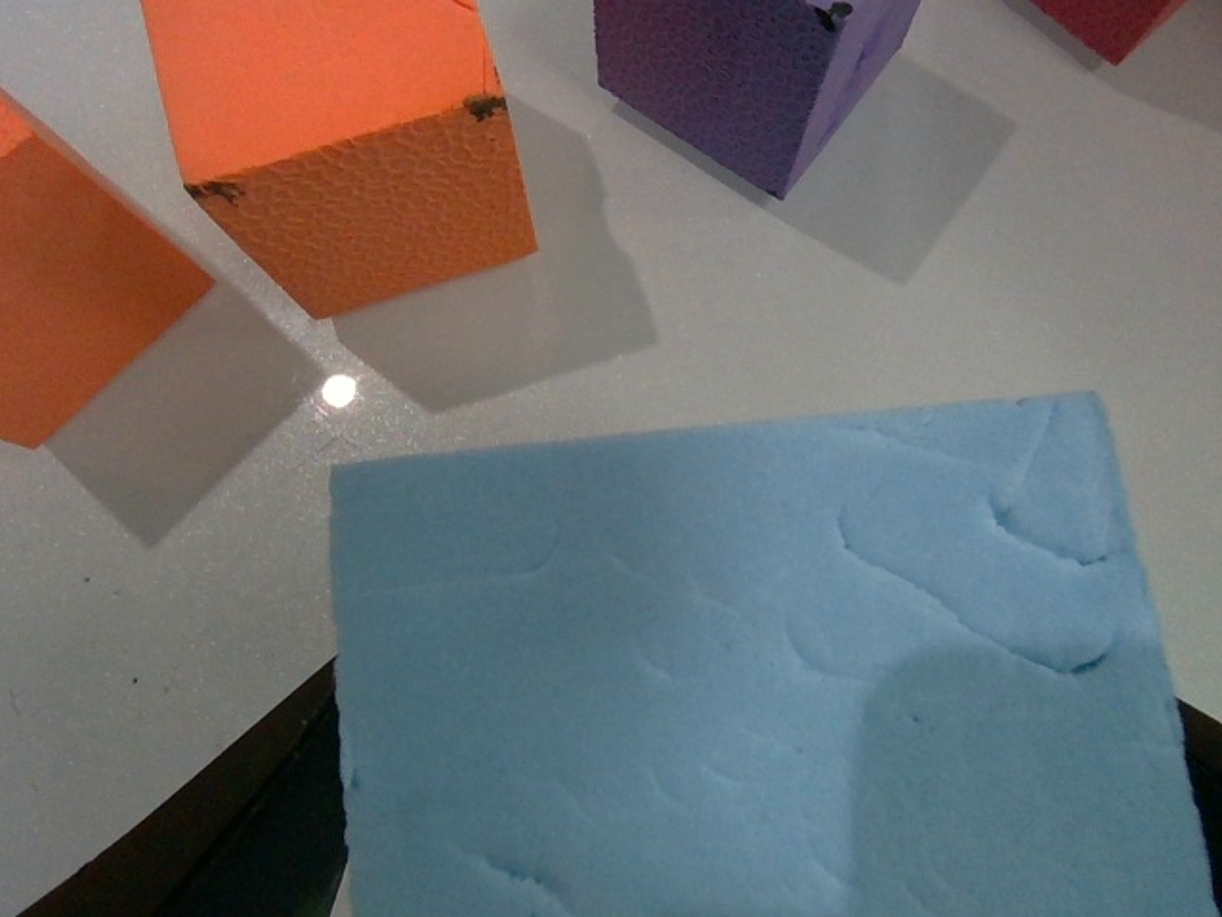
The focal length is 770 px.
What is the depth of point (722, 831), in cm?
6.1
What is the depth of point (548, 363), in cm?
19.1
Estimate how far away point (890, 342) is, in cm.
19.0
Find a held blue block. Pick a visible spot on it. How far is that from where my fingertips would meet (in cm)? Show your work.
Where the fingertips would meet: at (677, 630), depth ≈ 10.2 cm
Held blue block: at (747, 648), depth ≈ 6.4 cm
Ahead = object depth - fingertip depth = 6.4 - 10.2 = -3.8 cm
Right of the fingertips ≈ 0.3 cm
Down from the fingertips ≈ -0.6 cm
Total distance = sqrt(ahead^2 + right^2 + down^2) = sqrt((-3.8)^2 + 0.3^2 + (-0.6)^2) = 3.9 cm
